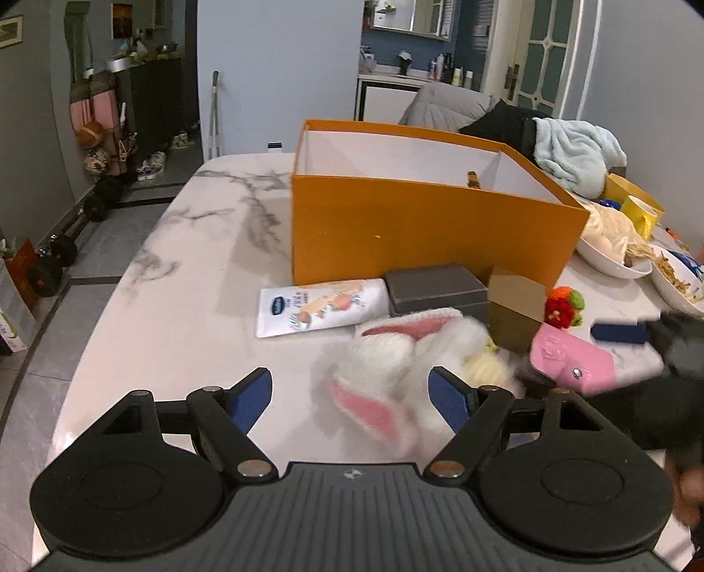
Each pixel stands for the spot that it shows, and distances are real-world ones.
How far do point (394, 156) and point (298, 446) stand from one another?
37.5 cm

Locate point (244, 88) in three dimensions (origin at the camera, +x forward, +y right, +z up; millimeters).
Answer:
(1486, -600, 1137)

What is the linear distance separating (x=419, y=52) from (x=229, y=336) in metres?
2.462

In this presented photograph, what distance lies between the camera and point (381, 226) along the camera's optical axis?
26.1 cm

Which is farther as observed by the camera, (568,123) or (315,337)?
(568,123)

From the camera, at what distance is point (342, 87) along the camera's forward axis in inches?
62.31

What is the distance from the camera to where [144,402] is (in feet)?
0.257

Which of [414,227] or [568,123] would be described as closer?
[414,227]

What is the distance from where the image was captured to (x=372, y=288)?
276 millimetres

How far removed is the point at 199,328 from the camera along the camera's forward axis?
0.263 m

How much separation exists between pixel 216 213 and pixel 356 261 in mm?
239

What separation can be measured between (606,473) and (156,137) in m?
3.373

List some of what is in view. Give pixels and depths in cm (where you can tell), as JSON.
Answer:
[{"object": "white plush bunny", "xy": [396, 365]}, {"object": "white printed pouch", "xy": [320, 305], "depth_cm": 26.9}, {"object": "knitted red-and-orange toy", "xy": [565, 305], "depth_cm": 27.1}, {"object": "marble table", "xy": [175, 281], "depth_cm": 30.3}, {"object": "brown cardboard box", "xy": [515, 308], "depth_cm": 25.1}, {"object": "grey box", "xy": [435, 290], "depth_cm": 24.4}]

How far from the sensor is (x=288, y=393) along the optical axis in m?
0.228

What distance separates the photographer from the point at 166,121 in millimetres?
2529

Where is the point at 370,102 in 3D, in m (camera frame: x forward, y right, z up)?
(1.697, 0.101, 1.127)

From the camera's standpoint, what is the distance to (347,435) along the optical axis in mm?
208
